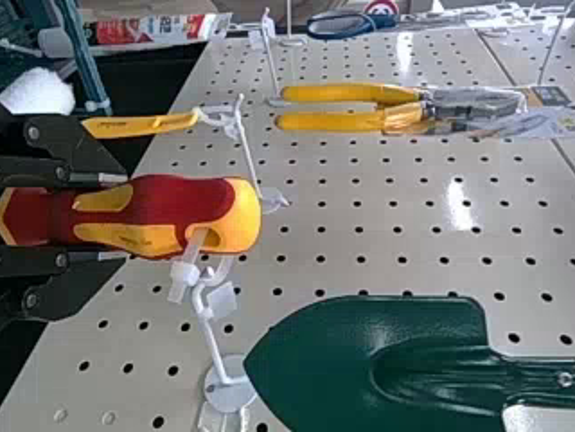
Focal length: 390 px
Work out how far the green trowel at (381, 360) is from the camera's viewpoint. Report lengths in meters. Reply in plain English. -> The distance between the lens and the green trowel at (381, 360) is 0.150 metres.
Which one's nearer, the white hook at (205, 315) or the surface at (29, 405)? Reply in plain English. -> In this photo, of the white hook at (205, 315) and the surface at (29, 405), the one closer to the camera is the white hook at (205, 315).
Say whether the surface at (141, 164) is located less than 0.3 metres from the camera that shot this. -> No.
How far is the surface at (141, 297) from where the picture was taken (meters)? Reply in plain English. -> In this image, the depth of the surface at (141, 297) is roughly 0.275 metres.
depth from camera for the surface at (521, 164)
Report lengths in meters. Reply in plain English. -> The surface at (521, 164) has a depth from the camera of 0.344 metres.
